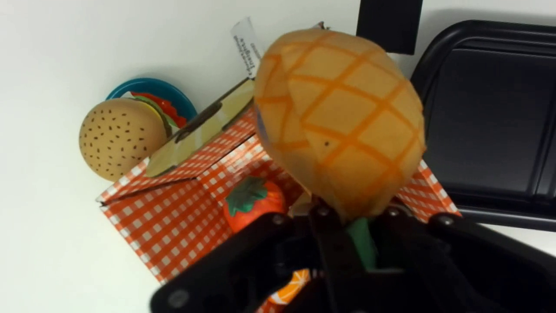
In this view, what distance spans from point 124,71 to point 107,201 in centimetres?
14.0

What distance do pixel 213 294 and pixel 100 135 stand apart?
0.194 metres

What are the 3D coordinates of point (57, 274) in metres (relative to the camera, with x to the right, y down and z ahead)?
(-0.233, 0.123, 0.336)

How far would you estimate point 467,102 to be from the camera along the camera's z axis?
0.269 m

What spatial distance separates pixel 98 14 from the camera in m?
0.285

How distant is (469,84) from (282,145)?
0.214 m

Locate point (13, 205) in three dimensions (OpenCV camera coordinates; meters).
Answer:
(-0.270, 0.049, 0.325)

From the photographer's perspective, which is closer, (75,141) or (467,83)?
(467,83)

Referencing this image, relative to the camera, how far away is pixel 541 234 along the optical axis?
28.5cm

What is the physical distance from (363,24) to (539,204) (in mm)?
214

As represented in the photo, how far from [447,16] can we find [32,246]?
45.2 cm

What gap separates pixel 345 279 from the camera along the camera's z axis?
0.275 feet

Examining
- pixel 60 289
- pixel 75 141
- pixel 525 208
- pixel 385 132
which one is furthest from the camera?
pixel 60 289

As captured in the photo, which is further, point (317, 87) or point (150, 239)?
point (150, 239)

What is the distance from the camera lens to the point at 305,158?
0.414ft

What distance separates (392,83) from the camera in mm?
132

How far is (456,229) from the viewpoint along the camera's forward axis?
0.113 metres

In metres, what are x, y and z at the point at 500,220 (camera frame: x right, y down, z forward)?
(0.179, 0.051, 0.258)

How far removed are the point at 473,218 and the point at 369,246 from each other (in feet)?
0.612

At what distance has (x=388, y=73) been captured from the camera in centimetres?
13.4

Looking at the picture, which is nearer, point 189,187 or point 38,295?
point 189,187

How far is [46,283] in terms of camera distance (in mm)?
339

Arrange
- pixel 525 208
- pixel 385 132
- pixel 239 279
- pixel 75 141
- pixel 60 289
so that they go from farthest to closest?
pixel 60 289 → pixel 75 141 → pixel 525 208 → pixel 385 132 → pixel 239 279
